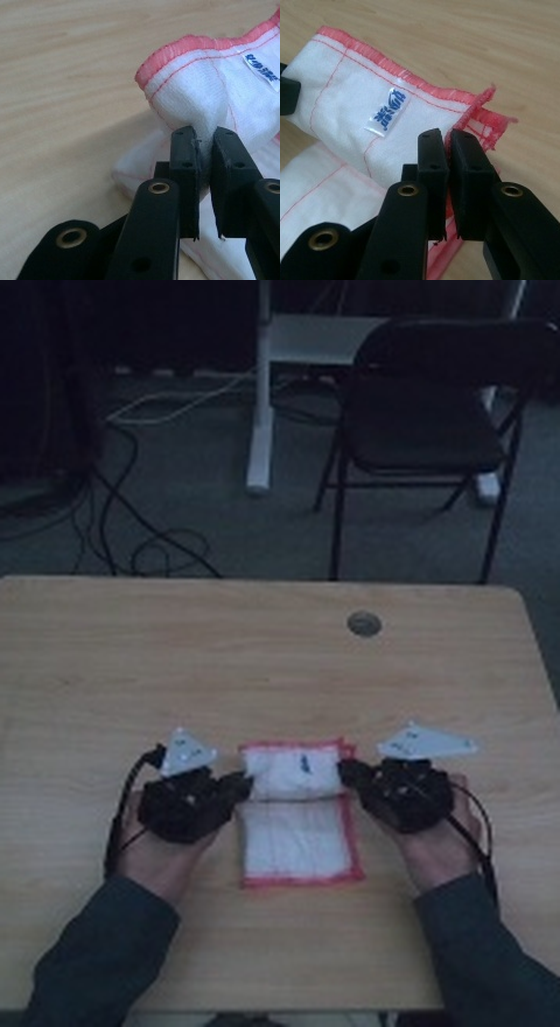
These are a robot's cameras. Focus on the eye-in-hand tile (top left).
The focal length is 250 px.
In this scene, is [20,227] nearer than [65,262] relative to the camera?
No

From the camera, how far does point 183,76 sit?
0.087m

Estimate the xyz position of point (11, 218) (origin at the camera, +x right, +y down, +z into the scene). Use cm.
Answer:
(-7.1, 4.4, 15.3)

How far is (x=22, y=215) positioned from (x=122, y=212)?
0.056 meters

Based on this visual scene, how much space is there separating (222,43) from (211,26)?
0.683 feet

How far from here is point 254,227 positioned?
2.59 inches

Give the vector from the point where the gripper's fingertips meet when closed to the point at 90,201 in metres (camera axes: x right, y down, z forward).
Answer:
(-0.057, 0.030, 0.051)

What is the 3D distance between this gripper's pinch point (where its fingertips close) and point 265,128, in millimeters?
34

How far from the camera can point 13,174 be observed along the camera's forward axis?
0.554 feet

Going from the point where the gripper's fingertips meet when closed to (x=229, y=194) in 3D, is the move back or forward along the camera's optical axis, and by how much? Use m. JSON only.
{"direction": "back", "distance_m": 0.039}

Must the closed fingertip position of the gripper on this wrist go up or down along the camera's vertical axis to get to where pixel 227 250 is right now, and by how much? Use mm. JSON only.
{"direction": "down", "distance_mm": 47}

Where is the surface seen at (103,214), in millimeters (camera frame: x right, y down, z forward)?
(-21, 45, 157)

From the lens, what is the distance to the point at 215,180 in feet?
0.278

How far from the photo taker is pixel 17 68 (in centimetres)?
22.3

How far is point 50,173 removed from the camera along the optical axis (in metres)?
0.171

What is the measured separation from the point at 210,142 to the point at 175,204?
3.7cm

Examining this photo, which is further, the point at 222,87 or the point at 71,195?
the point at 71,195

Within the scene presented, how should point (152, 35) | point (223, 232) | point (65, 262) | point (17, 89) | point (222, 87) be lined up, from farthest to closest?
point (152, 35), point (17, 89), point (222, 87), point (223, 232), point (65, 262)

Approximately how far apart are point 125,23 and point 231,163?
9.80 inches

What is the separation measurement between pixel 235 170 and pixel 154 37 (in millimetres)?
232

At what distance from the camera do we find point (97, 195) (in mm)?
164

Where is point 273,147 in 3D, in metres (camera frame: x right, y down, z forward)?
(0.110, 0.006, 0.195)

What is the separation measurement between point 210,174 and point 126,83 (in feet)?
0.498

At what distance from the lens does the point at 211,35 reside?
11.31 inches

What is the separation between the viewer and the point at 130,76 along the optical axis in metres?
0.231

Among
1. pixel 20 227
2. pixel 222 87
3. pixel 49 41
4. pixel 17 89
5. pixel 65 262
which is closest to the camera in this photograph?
pixel 65 262

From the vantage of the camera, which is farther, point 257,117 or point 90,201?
point 90,201
